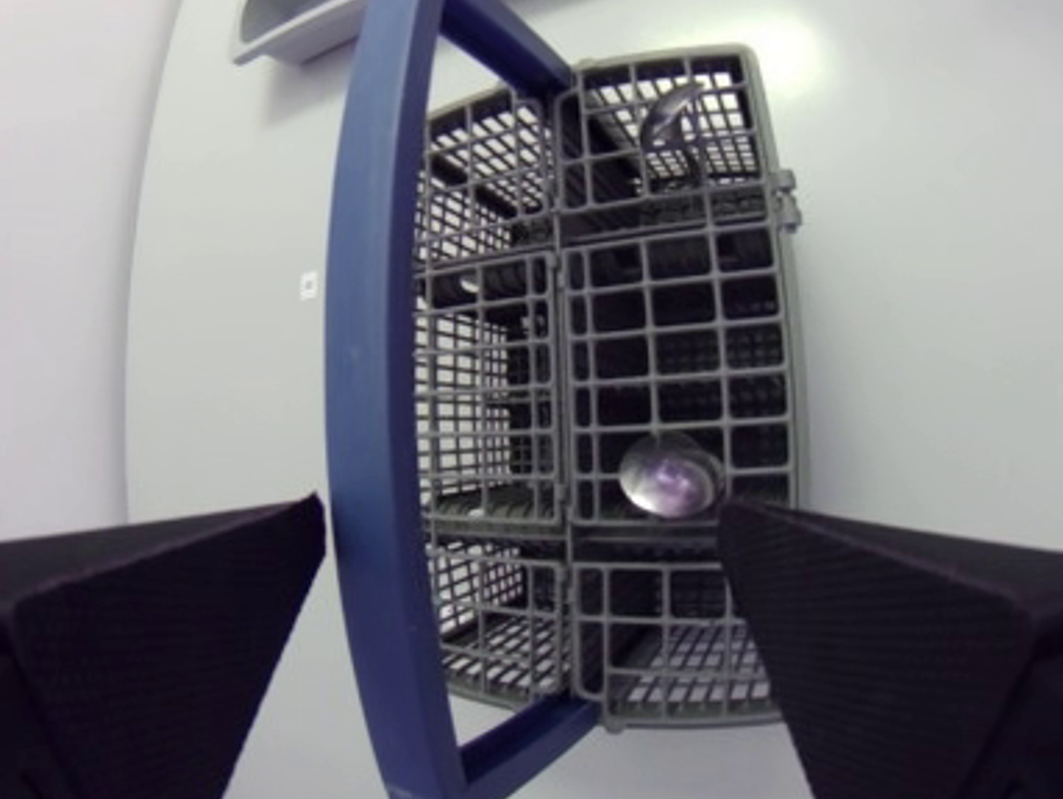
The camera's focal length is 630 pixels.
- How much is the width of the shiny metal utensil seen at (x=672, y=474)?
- 1.1 inches
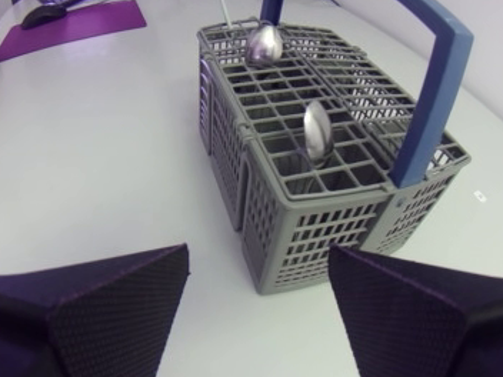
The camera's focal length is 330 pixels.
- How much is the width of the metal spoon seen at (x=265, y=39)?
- 1.1 inches
